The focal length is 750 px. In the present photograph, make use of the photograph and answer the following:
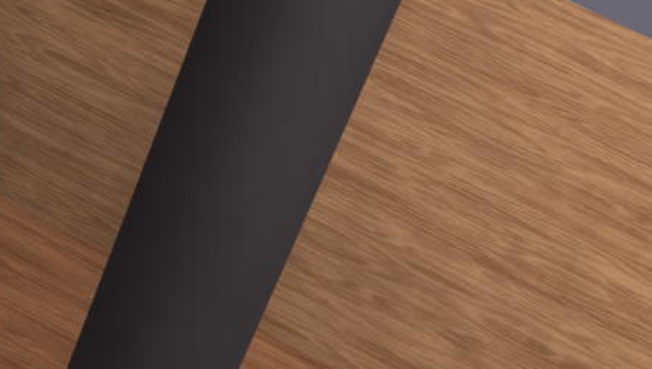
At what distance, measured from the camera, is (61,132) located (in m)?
1.081

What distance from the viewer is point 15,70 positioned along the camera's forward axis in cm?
107.9

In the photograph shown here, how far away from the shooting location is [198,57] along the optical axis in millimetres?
273

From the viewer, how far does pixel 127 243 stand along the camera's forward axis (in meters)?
0.299

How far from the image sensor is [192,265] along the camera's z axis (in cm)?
28.6

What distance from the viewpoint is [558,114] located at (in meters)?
0.869

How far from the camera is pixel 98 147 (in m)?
1.069
